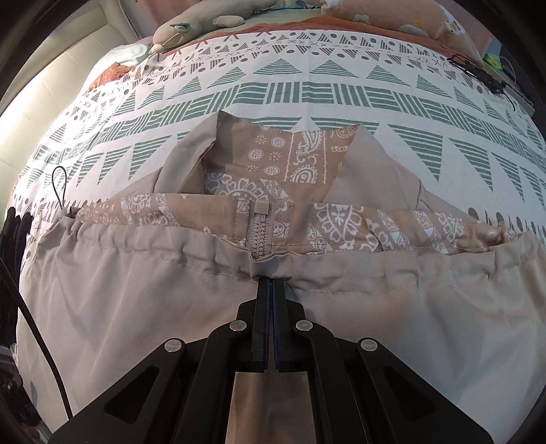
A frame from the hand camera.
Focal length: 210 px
Which has the lower depth value, the zipper @ (261, 236) or the point at (196, 61)?
Answer: zipper @ (261, 236)
how far away is the patterned bedspread @ (307, 92) from the camera in this shot
Give it in centimetres. Round it. Number only.
Answer: 24
Need depth of the point at (103, 222) from the camera. Give it in centimetres. Round it. Number only.
Answer: 15
Work out how far the point at (148, 158) is from the camera's viewpoint. Give it in centimetres. Round it. Number only.
Answer: 23
What's the distance from my viewpoint to the point at (364, 288)? Give it in centimetres. Round it. Number only.
Answer: 11
